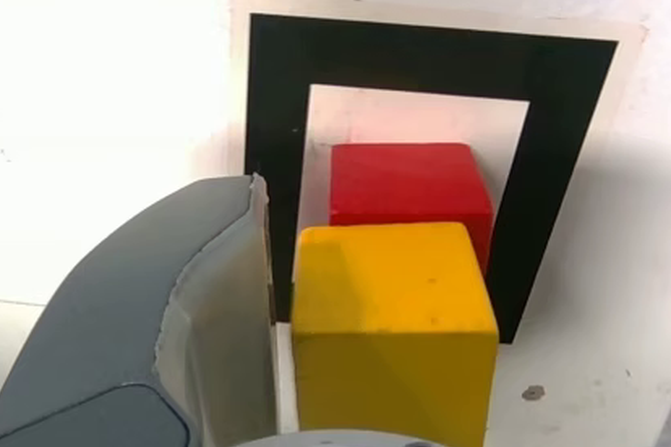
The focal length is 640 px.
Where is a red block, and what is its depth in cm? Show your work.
Location: (386, 182)
Edge pixels: (331, 193), (491, 209)
Size in the image = √((491 - 331)² + (209 - 193)²) = 161 px
True size ≈ 4.0 cm
Distance = focal length × true size / size in the image = 640 × 4.0 / 161 = 15.9 cm
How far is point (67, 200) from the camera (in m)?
0.21
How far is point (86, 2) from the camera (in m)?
0.17
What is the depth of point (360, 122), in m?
0.18
